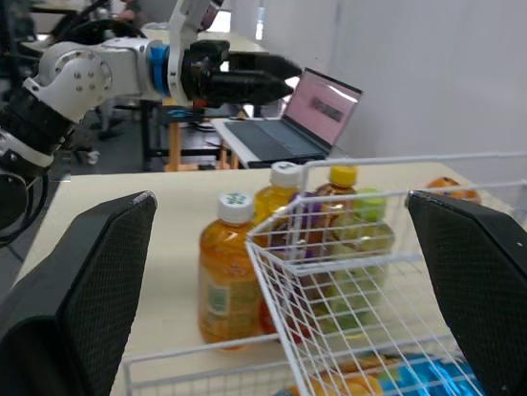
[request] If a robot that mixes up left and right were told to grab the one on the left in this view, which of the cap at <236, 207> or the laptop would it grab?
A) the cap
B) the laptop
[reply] B
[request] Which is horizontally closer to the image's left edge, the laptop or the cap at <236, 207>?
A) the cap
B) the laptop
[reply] A
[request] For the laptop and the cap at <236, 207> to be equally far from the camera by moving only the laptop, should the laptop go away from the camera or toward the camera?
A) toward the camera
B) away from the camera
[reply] A
